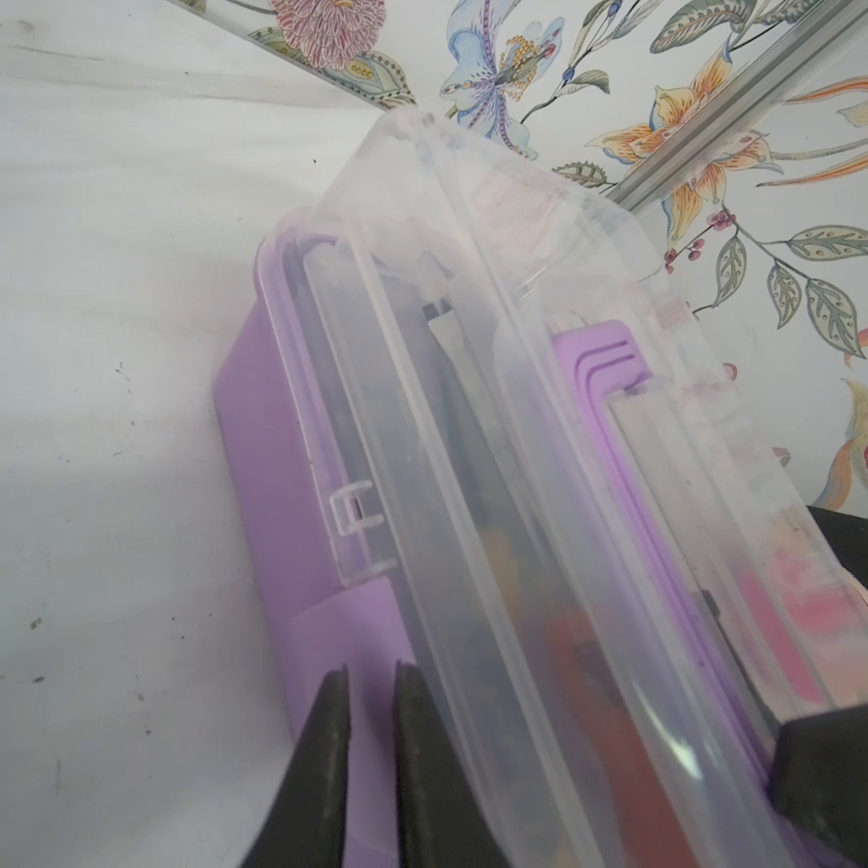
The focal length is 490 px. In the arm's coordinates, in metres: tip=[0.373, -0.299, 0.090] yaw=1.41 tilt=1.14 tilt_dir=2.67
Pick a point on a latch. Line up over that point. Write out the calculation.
Latch: pixel (341, 622)
Going straight down, the gripper lands at: (221, 727)
Gap right in the image ~ 0.001 m
Gap up in the image ~ 0.017 m
Image right, in the arm's axes = (cos(yaw), sin(yaw)) = (cos(1.41), sin(1.41)) = (0.160, 0.987)
Image up, in the arm's axes = (-sin(yaw), cos(yaw)) = (-0.987, 0.160)
Move = gap right * image right + gap up * image up = 0.001 * (0.160, 0.987) + 0.017 * (-0.987, 0.160) = (-0.017, 0.004) m
Goal = tip + move = (0.373, -0.299) + (-0.017, 0.004) = (0.356, -0.295) m
Length of the move = sqrt((-0.017)**2 + 0.004**2) = 0.017 m
Lined up before moving (within 0.02 m)? 0.017 < 0.02, so yes
